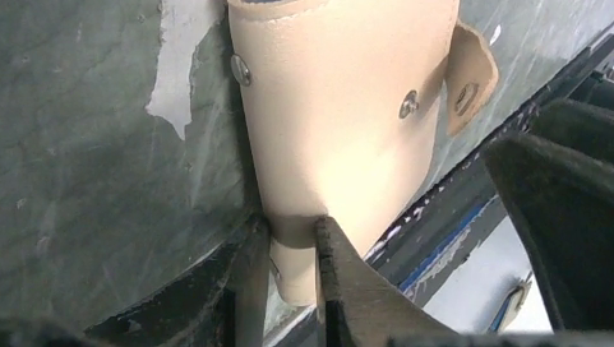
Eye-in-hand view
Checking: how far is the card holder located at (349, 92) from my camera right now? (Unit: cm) about 12.8 cm
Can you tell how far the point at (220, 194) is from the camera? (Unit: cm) about 14.0 cm
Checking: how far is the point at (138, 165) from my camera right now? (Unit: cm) about 11.3 cm
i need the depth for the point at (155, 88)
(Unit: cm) about 10.7 cm
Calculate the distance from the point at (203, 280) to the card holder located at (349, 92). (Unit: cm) about 5.6 cm
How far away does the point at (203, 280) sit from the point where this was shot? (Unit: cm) about 9.8 cm
